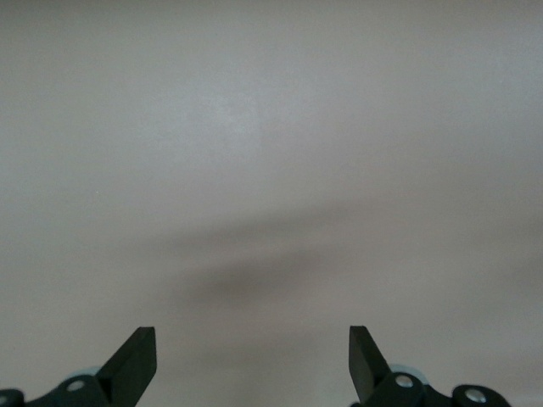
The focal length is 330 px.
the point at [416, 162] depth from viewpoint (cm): 55
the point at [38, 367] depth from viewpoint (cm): 54
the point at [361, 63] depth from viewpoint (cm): 52
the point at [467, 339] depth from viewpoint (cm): 61
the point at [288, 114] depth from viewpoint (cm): 52
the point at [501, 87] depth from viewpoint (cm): 55
